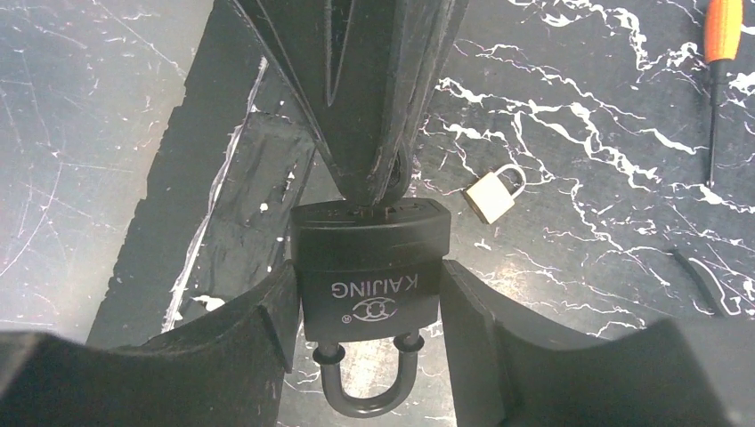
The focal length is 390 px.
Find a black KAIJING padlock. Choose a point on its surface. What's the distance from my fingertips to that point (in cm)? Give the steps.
Where the fingertips would meet: at (373, 267), depth ~ 14.9 cm
Black KAIJING padlock: at (371, 267), depth ~ 13.2 cm
Forward = object depth - fingertip depth = 13.2 - 14.9 = -1.7 cm
Right of the fingertips ~ 0.0 cm
Down from the fingertips ~ -0.2 cm
Total distance = sqrt(forward**2 + right**2 + down**2) = sqrt((-1.7)**2 + 0.0**2 + (-0.2)**2) = 1.7 cm
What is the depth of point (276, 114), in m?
0.327
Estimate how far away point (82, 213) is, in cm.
30.2
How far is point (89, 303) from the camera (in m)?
0.302
